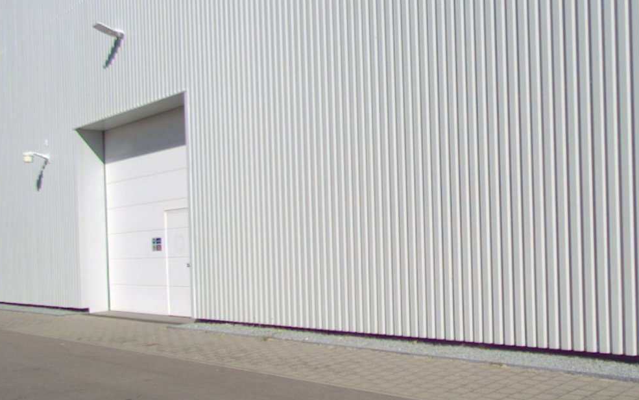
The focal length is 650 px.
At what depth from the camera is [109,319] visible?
49.3ft

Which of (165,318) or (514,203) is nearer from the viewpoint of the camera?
(514,203)

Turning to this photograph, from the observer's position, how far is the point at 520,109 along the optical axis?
738cm

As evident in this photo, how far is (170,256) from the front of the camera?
14.5 metres

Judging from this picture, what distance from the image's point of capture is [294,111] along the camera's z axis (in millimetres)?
10450

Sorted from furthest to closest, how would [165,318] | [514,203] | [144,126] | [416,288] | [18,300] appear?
[18,300] > [144,126] > [165,318] > [416,288] > [514,203]

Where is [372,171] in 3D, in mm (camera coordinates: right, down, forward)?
(763, -384, 9119)

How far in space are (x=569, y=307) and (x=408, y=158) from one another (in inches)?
115

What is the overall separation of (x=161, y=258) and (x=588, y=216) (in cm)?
1038

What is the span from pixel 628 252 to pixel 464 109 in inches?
105

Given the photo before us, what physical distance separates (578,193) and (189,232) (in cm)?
913

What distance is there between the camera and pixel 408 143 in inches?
340

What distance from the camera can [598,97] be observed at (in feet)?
21.7

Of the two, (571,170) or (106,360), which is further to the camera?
(106,360)

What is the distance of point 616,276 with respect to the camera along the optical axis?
21.0ft

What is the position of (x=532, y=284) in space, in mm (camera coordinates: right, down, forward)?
(2443, 935, 7127)

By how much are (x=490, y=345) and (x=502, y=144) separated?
2.39 meters

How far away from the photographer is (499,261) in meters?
7.51

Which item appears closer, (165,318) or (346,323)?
(346,323)

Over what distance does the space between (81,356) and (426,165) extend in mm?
5624

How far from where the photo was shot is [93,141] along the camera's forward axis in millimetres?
16953

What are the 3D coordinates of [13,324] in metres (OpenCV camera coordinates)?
(-6.68, 2.70, 15.16)

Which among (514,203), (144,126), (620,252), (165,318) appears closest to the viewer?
(620,252)
